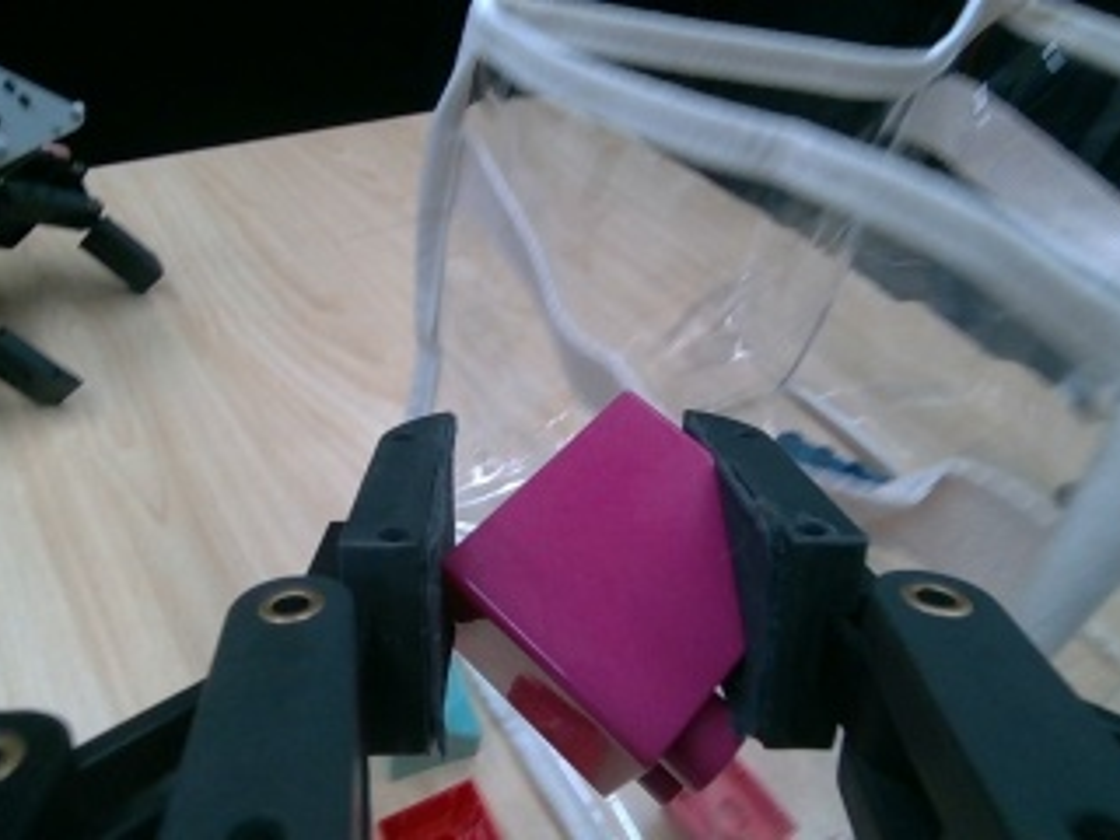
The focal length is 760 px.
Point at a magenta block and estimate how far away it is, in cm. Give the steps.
Position in the image: (593, 568)
Edges: (522, 488), (717, 690)
Span in the image = sqrt((717 - 522)^2 + (690 - 488)^2) = 281 px
Physical span ≈ 3.1 cm
Distance from the camera = focal length * physical span / span in the image = 760 * 3.1 / 281 = 8.4 cm
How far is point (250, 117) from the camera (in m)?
1.26
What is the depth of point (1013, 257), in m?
0.12
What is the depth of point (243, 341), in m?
0.40
